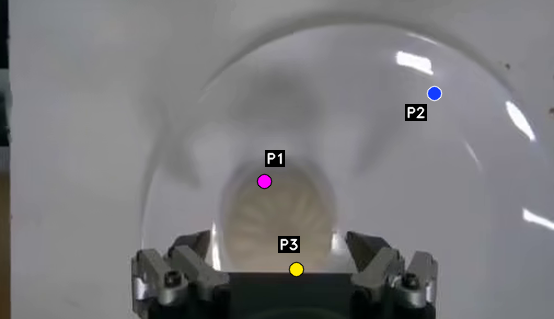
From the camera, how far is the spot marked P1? ~27.5 centimeters.
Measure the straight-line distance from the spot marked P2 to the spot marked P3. ~17.6 centimeters.
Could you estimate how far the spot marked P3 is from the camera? ~27.4 centimeters.
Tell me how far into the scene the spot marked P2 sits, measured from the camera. ~29.0 centimeters.
